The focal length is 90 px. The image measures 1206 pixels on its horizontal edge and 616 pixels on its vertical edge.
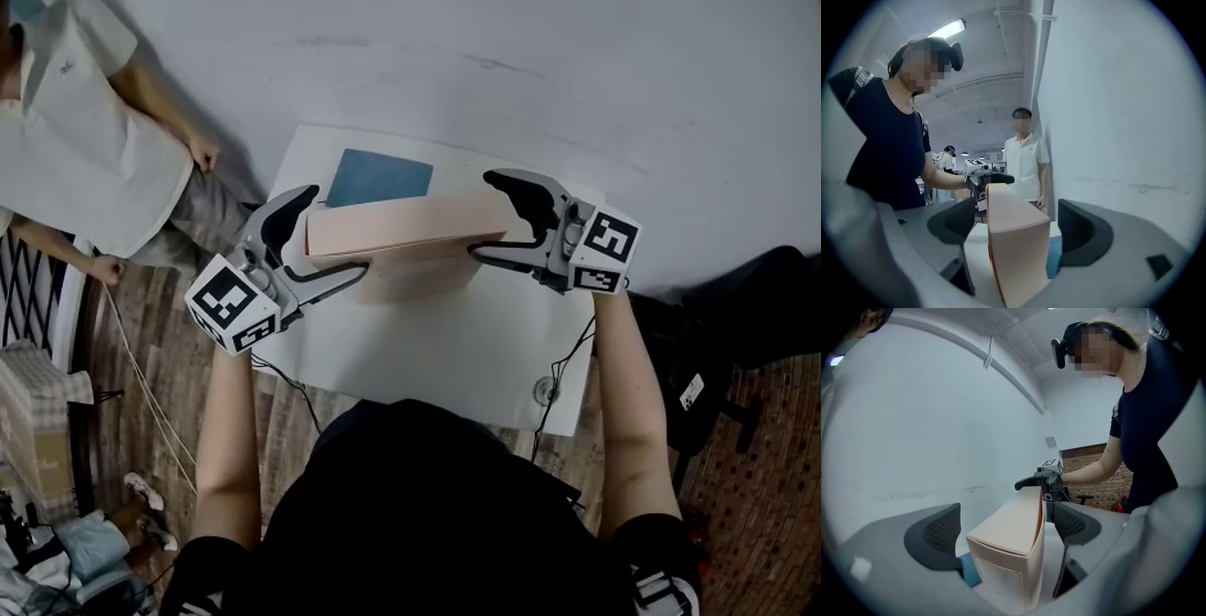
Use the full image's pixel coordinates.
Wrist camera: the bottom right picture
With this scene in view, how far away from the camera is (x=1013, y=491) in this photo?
673 millimetres

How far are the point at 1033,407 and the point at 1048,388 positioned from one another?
3.267 ft

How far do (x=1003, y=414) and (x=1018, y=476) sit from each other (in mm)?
530

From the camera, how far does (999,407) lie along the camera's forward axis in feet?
2.199

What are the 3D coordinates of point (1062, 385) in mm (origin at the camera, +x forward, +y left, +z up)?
(1474, -1115, 1620)

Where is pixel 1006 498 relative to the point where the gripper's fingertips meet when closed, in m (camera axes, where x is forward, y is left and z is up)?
(0.493, 0.039, -0.216)

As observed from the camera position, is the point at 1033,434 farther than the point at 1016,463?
Yes

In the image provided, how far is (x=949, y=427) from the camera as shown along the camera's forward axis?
1.228 ft

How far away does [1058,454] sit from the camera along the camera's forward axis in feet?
5.013

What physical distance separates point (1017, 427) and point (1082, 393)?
1.682m

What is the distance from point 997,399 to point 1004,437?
34.1cm

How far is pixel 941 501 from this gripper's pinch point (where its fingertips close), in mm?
382

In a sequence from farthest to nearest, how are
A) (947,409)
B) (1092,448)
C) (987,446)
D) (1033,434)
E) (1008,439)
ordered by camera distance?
(1092,448) → (1033,434) → (1008,439) → (987,446) → (947,409)

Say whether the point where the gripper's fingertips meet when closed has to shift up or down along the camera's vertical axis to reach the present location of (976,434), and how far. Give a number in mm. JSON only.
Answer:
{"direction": "up", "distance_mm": 196}

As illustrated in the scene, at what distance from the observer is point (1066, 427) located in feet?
4.739

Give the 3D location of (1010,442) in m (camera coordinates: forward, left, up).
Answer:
(0.726, 0.002, 0.142)

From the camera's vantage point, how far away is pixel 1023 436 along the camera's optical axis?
897 mm

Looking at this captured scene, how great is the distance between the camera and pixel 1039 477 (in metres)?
0.316

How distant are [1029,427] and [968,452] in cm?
82.9

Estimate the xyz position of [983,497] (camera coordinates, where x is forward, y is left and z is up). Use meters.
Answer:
(0.469, 0.154, -0.207)

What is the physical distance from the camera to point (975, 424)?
492 mm

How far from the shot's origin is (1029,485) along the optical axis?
32.1 centimetres

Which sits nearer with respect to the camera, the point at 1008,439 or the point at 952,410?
the point at 952,410

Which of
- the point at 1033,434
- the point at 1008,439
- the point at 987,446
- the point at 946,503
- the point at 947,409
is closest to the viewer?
the point at 946,503

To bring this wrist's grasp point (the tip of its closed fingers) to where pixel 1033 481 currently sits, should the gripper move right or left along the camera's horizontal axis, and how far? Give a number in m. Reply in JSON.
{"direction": "right", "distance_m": 0.075}

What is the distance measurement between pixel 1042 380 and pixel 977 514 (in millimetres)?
2769

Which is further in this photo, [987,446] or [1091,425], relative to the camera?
[1091,425]
